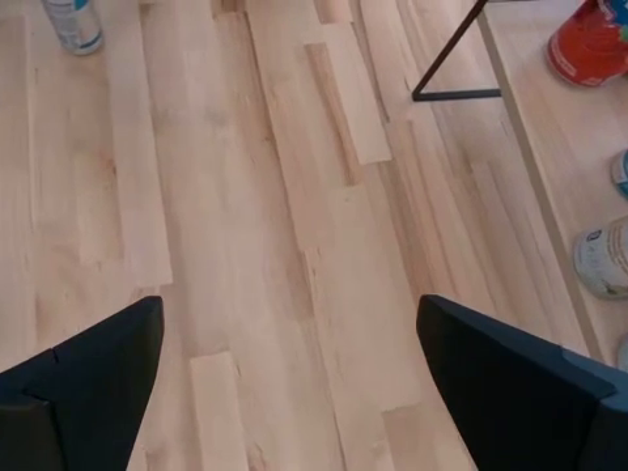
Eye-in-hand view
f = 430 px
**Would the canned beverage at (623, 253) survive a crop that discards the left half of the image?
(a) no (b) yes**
b

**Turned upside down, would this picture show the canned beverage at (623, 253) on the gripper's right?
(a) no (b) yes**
a

